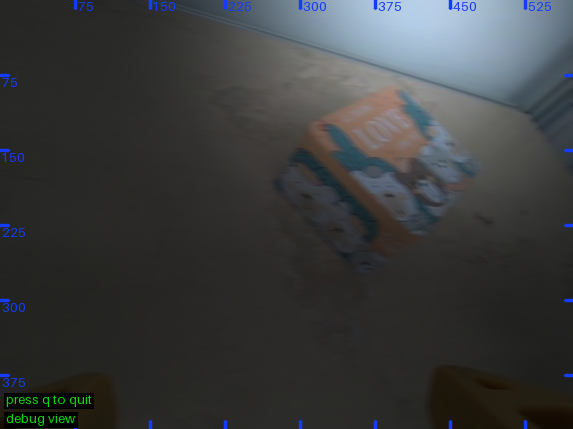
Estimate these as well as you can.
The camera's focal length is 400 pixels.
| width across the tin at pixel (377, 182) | 5.0 inches. |
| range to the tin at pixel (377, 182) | 12.7 inches. |
